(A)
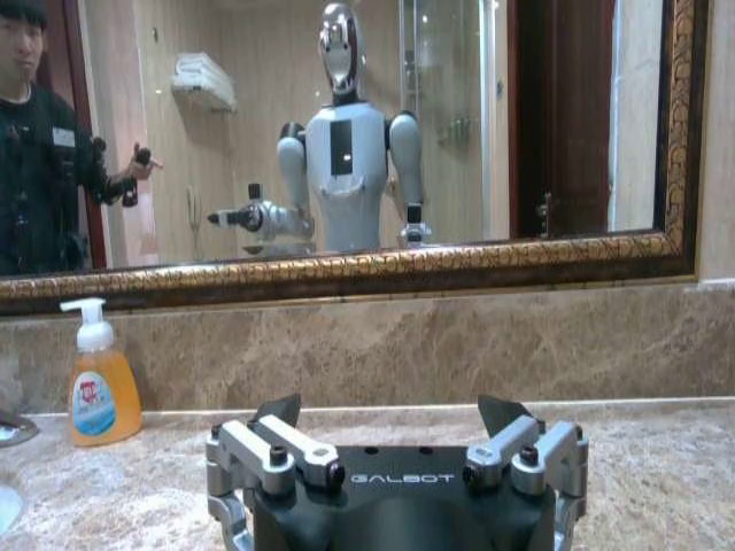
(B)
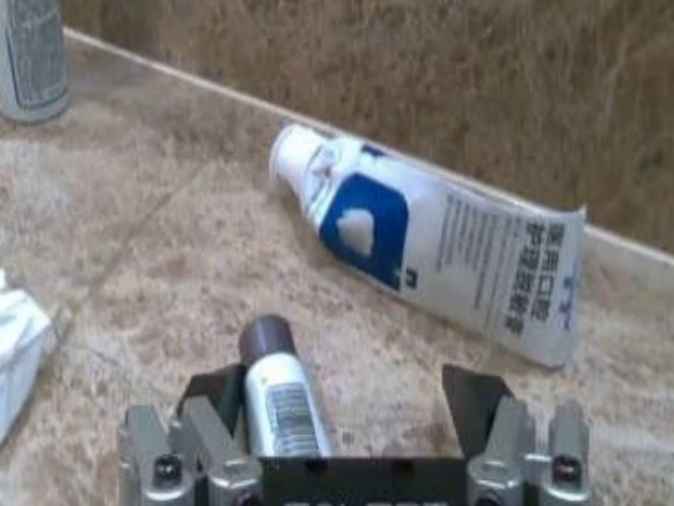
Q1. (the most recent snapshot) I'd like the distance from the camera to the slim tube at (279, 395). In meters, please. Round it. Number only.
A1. 0.2

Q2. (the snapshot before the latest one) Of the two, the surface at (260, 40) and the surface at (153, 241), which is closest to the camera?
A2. surface at (153, 241)

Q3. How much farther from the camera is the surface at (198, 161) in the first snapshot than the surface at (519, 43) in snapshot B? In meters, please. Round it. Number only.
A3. 2.3

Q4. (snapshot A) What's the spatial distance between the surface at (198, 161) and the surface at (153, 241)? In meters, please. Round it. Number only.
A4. 0.6

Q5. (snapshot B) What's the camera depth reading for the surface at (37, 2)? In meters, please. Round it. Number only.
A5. 0.3

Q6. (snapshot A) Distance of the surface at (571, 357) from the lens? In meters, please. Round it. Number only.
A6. 0.5

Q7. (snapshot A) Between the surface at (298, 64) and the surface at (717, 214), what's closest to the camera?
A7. surface at (717, 214)

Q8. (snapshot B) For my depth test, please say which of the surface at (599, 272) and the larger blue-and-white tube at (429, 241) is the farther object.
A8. surface at (599, 272)

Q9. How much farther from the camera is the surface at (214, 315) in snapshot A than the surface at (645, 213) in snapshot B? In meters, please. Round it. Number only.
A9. 0.3

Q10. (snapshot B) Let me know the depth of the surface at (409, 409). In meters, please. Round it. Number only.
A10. 0.2

